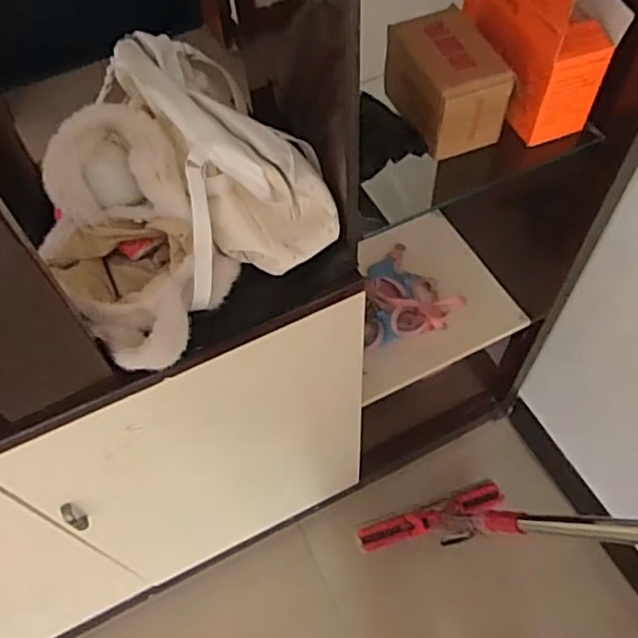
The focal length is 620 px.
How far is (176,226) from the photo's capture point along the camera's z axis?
2.312 feet

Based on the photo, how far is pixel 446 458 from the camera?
1.55m

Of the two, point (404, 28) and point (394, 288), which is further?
point (394, 288)

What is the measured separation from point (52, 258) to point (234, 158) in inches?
10.38

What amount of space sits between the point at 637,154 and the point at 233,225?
1.849 ft

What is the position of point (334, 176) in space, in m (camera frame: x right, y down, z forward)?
(0.017, -0.165, 0.718)

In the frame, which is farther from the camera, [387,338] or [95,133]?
[387,338]

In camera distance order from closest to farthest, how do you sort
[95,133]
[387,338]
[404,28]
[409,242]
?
[95,133] < [404,28] < [387,338] < [409,242]

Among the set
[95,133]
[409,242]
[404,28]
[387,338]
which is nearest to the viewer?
[95,133]

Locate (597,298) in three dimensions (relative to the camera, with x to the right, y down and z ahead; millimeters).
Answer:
(512, -38, 1145)

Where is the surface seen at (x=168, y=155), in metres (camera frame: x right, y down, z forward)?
(-0.163, -0.177, 0.672)

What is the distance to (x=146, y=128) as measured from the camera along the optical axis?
68.9cm

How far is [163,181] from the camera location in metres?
0.68

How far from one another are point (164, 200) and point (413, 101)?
36.8 cm

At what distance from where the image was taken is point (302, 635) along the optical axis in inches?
57.34

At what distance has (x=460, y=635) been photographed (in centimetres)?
134.8

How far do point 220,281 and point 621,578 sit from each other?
114.2cm

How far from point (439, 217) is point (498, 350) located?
14.71 inches

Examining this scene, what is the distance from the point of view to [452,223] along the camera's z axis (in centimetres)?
137.5

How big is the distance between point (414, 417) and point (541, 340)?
1.211 feet

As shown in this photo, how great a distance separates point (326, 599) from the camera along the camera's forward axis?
1.46 metres

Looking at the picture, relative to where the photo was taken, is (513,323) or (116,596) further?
(116,596)

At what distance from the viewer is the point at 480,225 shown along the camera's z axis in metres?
1.36
